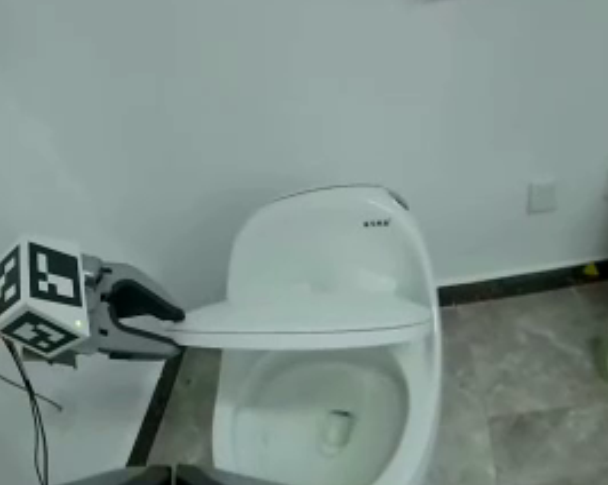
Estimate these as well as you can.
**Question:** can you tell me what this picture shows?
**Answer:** a robot gripper with a marker cube reaches in from the left to the lid or seat of a white toilet, in a room with pale walls and grey floor tiles.

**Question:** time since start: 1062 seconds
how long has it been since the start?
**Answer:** 1062 seconds

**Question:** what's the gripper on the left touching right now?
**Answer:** it's touching the edge of the raised toilet lid or seat.

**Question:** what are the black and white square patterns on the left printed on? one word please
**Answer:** cube

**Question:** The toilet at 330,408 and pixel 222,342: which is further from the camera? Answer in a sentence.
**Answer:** I think the toilet at 330,408.

